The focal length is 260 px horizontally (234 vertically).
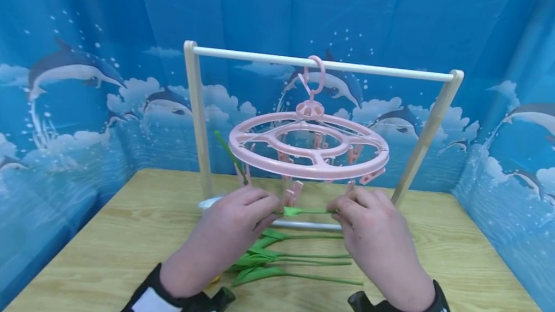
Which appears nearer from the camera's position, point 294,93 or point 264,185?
point 294,93

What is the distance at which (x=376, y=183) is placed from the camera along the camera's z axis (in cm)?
79.0

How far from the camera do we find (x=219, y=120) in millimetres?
701

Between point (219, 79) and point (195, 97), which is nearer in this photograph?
point (195, 97)

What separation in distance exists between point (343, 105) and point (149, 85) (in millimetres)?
472

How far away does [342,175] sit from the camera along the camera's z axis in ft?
1.278

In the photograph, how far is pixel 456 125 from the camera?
24.45 inches

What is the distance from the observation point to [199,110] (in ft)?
1.540

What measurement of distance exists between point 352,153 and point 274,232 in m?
0.276

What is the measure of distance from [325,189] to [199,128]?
0.437 m

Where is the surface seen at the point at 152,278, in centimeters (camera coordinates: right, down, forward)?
(-14.6, 16.0, 33.0)

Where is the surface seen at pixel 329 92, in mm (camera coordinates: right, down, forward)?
(124, -167, 605)

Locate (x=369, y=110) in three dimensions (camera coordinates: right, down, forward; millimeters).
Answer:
(229, -124, 621)

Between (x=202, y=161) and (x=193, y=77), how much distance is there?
0.621 feet

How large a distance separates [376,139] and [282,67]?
284 millimetres

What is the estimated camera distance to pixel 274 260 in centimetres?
55.3

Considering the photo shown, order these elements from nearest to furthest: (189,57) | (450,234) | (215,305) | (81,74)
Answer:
(215,305), (189,57), (81,74), (450,234)

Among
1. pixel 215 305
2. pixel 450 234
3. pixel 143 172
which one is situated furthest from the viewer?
pixel 143 172

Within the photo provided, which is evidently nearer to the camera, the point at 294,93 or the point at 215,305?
the point at 215,305

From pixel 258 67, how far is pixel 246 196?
36.5 cm

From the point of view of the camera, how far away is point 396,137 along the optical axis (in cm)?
66.3

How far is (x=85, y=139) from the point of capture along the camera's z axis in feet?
2.078

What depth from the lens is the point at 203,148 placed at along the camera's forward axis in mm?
519
